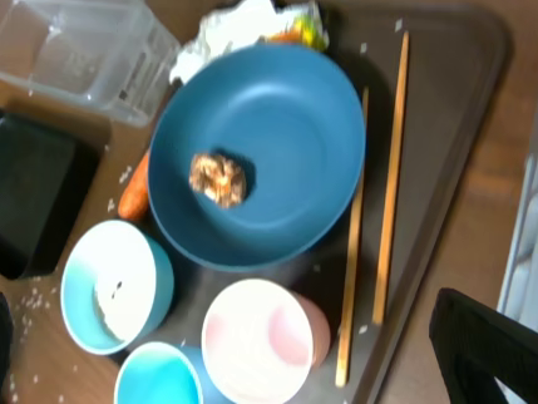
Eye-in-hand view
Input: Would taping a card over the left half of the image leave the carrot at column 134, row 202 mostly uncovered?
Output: No
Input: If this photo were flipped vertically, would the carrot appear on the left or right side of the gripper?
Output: Left
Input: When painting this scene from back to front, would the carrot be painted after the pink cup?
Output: No
